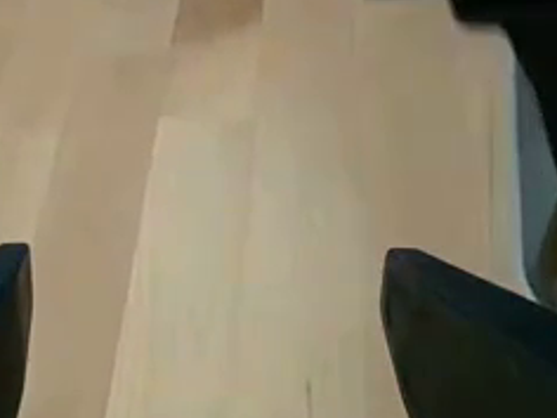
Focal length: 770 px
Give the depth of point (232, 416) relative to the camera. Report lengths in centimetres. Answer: 28.4 centimetres.
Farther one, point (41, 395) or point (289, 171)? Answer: Point (289, 171).
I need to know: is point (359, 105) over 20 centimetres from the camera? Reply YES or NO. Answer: YES.
